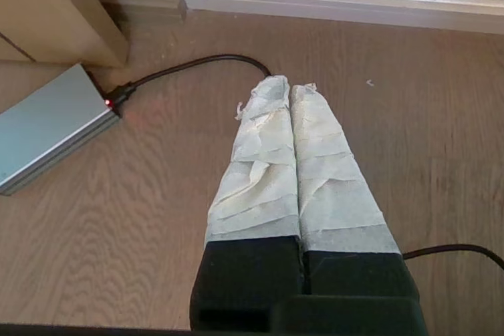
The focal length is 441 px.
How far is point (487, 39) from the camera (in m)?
0.74
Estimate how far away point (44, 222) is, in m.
0.67
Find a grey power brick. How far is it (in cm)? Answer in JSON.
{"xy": [39, 128], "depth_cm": 66.6}
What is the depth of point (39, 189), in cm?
69.0
